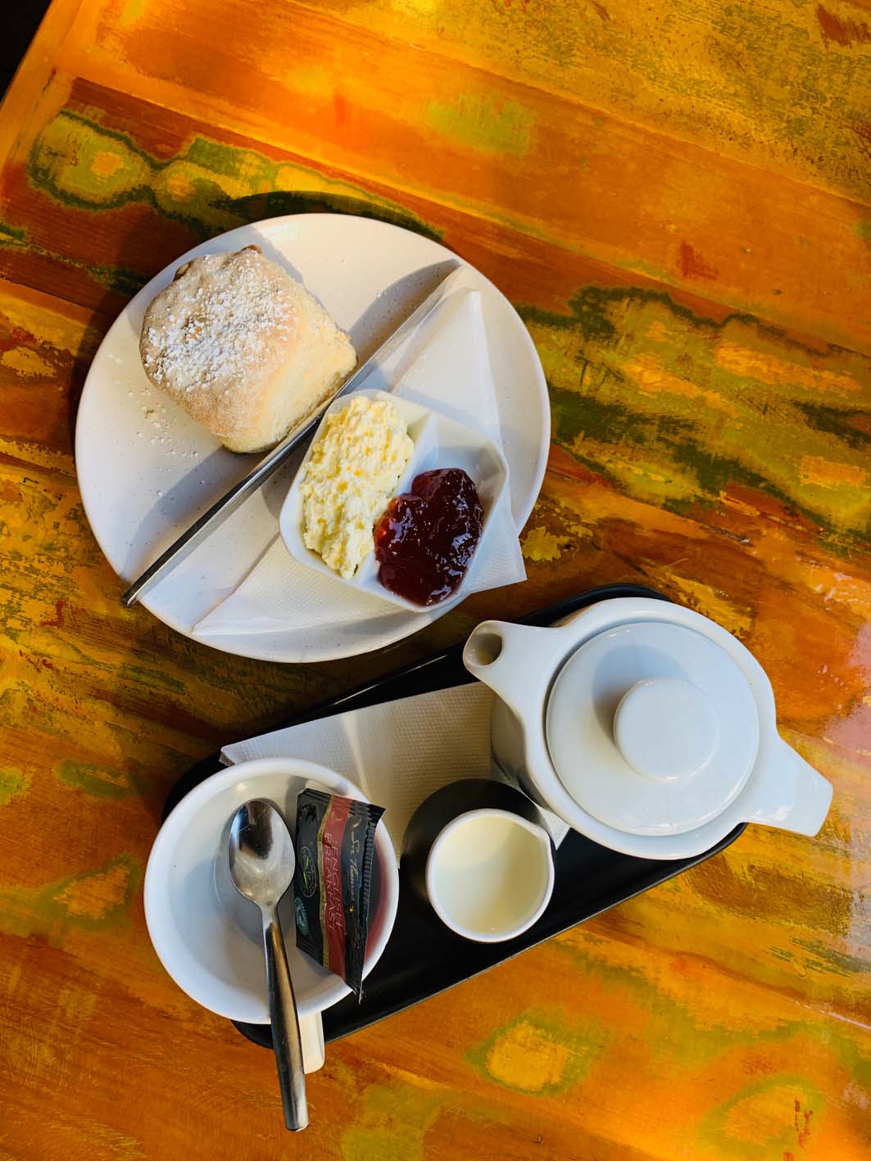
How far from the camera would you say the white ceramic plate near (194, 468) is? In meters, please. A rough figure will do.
Roughly 0.50 m.

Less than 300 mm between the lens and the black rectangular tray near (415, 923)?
No.

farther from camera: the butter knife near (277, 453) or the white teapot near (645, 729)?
The butter knife.

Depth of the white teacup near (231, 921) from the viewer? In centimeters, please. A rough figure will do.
Roughly 44 cm.

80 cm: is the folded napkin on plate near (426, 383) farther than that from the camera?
No.

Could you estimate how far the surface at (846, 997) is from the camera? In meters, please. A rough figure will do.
Roughly 0.51 m.

